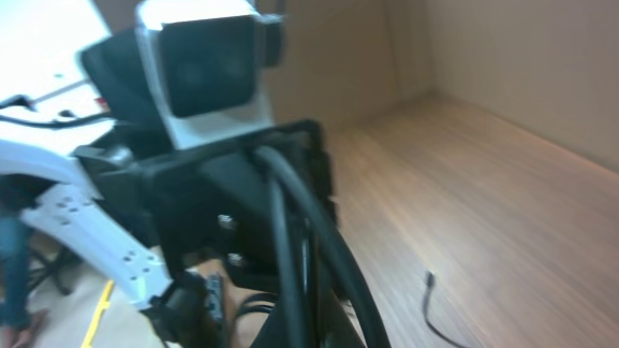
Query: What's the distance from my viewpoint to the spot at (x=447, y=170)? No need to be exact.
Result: 0.76 meters.
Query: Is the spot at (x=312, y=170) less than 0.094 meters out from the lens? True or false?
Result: False.
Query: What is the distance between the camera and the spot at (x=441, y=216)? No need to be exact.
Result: 0.66 meters.
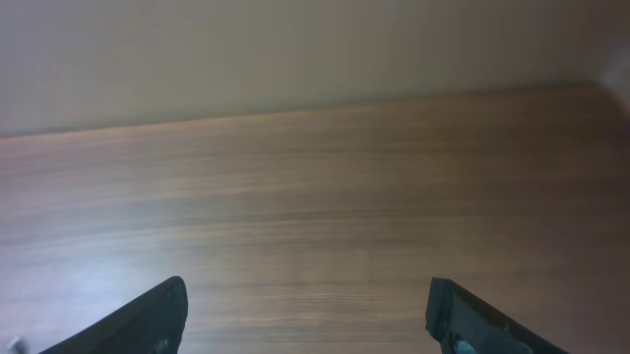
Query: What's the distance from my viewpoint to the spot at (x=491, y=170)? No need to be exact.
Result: 0.52 meters.
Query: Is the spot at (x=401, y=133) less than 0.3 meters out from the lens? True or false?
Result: False.
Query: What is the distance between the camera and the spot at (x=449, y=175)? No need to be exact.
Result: 0.52 meters.
